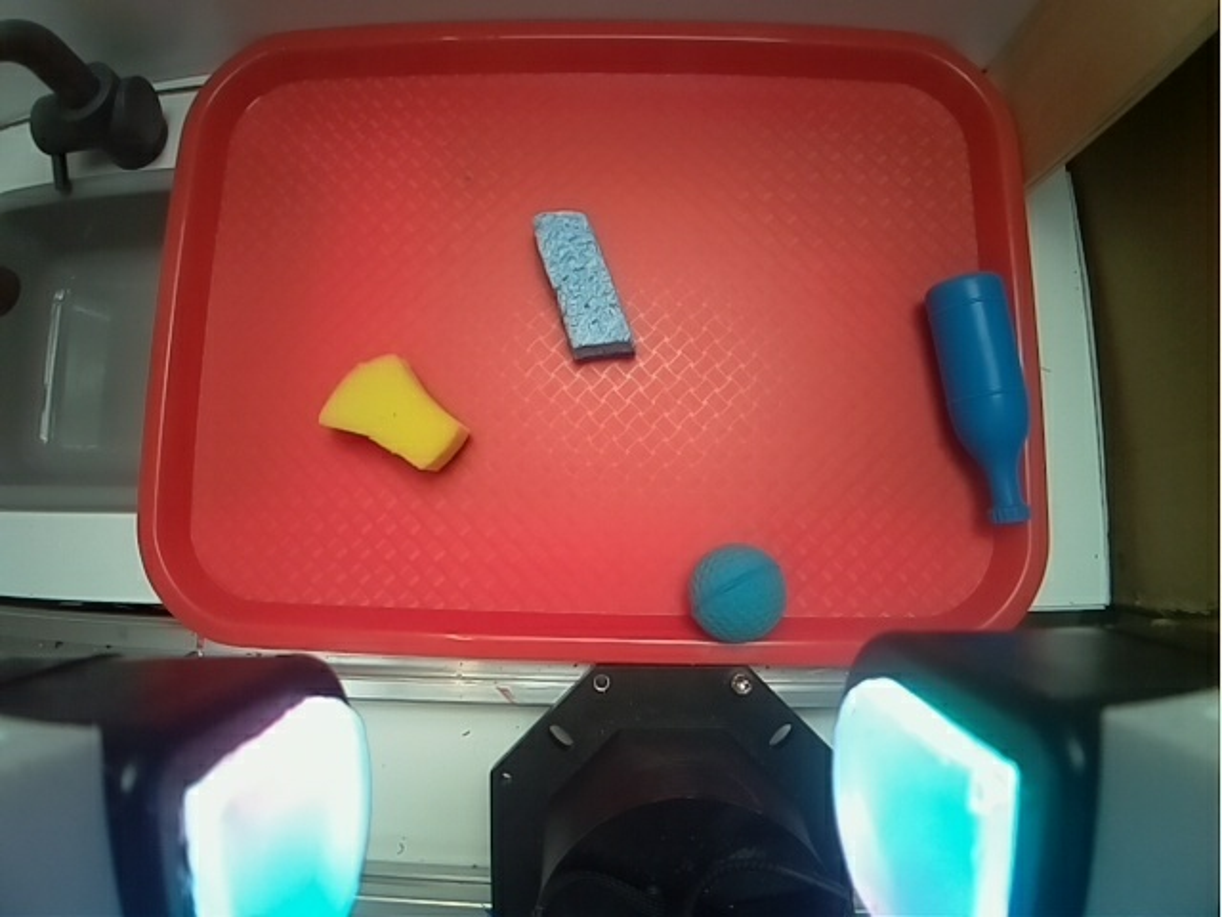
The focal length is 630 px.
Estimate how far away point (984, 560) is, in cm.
27.9
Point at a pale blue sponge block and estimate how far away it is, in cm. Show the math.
Location: (583, 283)
Edges: (558, 213), (606, 358)
Size in pixels = √((606 - 558)² + (358 - 213)²) = 153 px
Real size ≈ 7.0 cm
Depth = focal length · real size / size in pixels = 630 · 7.0 / 153 = 28.8 cm
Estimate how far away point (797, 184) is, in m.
0.299
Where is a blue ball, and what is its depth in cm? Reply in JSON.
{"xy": [737, 591], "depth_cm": 24.9}
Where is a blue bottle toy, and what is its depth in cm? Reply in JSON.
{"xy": [982, 386], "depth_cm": 26.0}
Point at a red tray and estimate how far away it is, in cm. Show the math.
Location: (573, 77)
Edges: (155, 345), (1035, 345)
Size in pixels = 1035 - 155 = 880 px
Real size ≈ 40.0 cm
Depth = focal length · real size / size in pixels = 630 · 40.0 / 880 = 28.6 cm
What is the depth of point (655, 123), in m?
0.302
